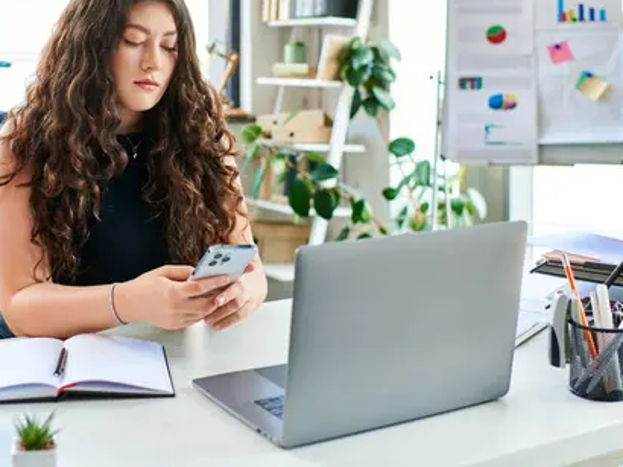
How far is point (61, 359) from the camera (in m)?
1.370
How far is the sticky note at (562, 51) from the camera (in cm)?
279.7
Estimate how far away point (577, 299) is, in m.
1.293
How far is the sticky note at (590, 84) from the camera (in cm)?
276.4
